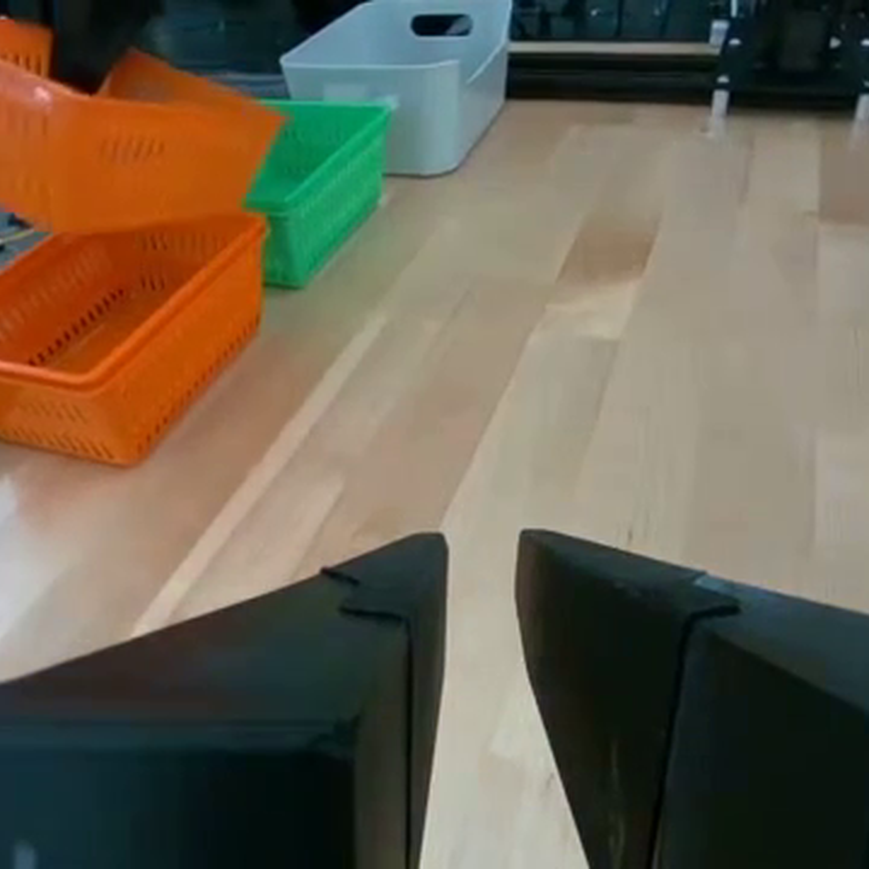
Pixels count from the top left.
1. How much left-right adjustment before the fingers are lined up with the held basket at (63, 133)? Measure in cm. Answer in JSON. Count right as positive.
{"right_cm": -15}
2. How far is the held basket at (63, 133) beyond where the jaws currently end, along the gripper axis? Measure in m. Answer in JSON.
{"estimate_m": 0.23}
